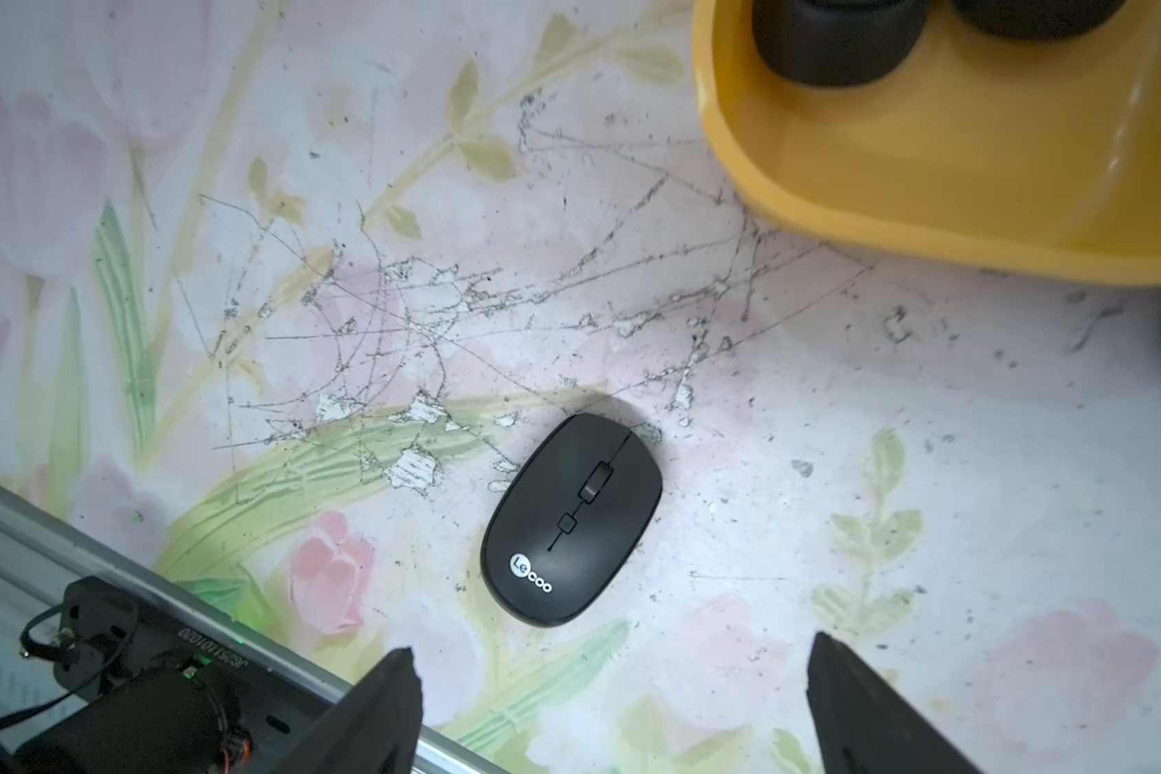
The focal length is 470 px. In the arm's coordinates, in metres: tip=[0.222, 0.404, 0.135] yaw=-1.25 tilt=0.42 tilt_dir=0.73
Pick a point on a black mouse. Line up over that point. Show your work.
Black mouse: pixel (578, 502)
Spot straight below the gripper: (657, 518)
Error right in the image ≈ -0.032 m
Error up in the image ≈ 0.008 m
Image right, in the arm's axes = (cos(yaw), sin(yaw)) = (cos(-1.25), sin(-1.25)) = (0.315, -0.949)
Image up, in the arm's axes = (-sin(yaw), cos(yaw)) = (0.949, 0.315)
Move = error right × image right + error up × image up = -0.032 × (0.315, -0.949) + 0.008 × (0.949, 0.315) = (-0.002, 0.033) m
Target = tip + move = (0.222, 0.404) + (-0.002, 0.033) = (0.220, 0.437) m
Length of the move = √((-0.002)² + 0.033²) = 0.033 m
Lined up to begin with (within 0.02 m)? 0.033 ≥ 0.02, so no
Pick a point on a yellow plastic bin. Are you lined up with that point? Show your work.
Yellow plastic bin: pixel (1090, 157)
Spot straight below the gripper: (657, 518)
Error right in the image ≈ 0.152 m
Error up in the image ≈ 0.131 m
Image right, in the arm's axes = (cos(yaw), sin(yaw)) = (cos(-1.25), sin(-1.25)) = (0.315, -0.949)
Image up, in the arm's axes = (-sin(yaw), cos(yaw)) = (0.949, 0.315)
Move = error right × image right + error up × image up = 0.152 × (0.315, -0.949) + 0.131 × (0.949, 0.315) = (0.172, -0.103) m
Target = tip + move = (0.222, 0.404) + (0.172, -0.103) = (0.394, 0.301) m
Length of the move = √(0.172² + (-0.103)²) = 0.200 m
Lined up (within 0.02 m)? 0.200 ≥ 0.02, so no
